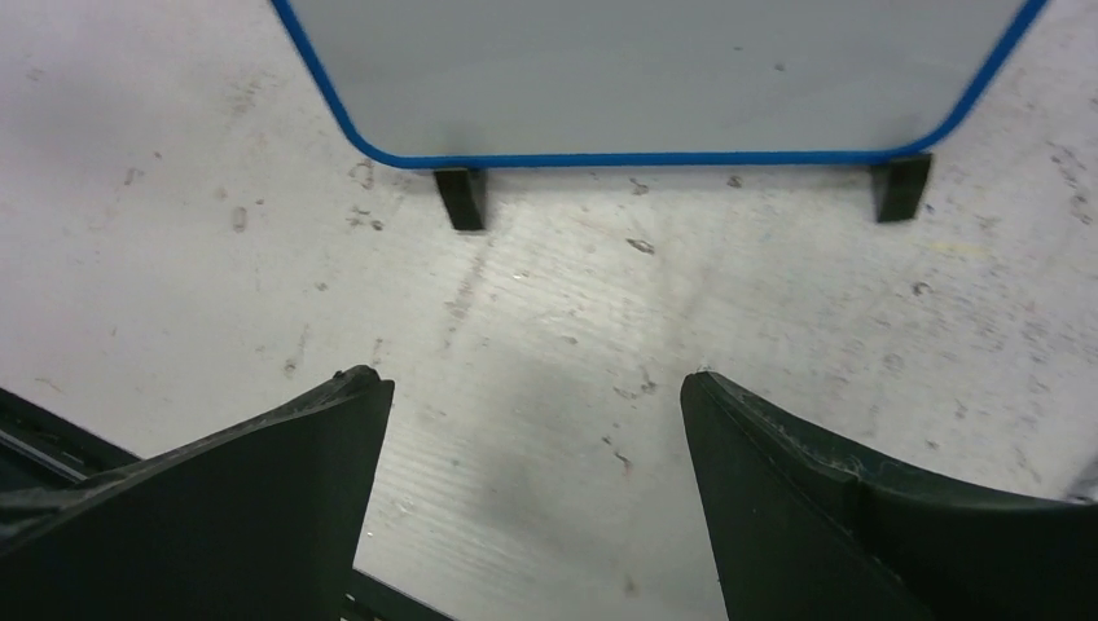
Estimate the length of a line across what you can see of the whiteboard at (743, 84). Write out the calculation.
Actual size ≈ 21.0 cm
Opposite edges: (317, 84), (987, 84)
Size in pixels = 987 - 317 = 670 px
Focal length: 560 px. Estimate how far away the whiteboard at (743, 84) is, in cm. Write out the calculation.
Distance = focal length × actual size / size in pixels = 560 × 21.0 / 670 = 17.6 cm
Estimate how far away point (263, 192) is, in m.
0.246
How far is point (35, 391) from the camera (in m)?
0.245
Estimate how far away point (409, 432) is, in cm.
22.0
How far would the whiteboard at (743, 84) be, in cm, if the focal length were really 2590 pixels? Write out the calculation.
Distance = focal length × actual size / size in pixels = 2590 × 21.0 / 670 = 81.2 cm
